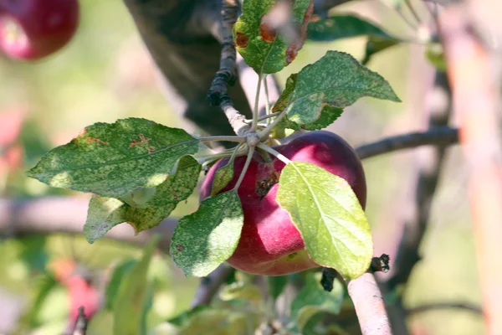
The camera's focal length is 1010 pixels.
Judging by the image, how wide do you think the red apple at column 268, row 216 is?
(1) 1.4 centimeters (2) 14.9 centimeters (3) 6.8 centimeters (4) 3.1 centimeters
3

Tell me the actual length of the green leaf at column 115, row 157.
(1) 6.7 centimeters (2) 3.8 centimeters
1

Guess how far the red apple at column 268, row 216 is from the lens.
(1) 21.1 centimeters (2) 41.3 centimeters
2

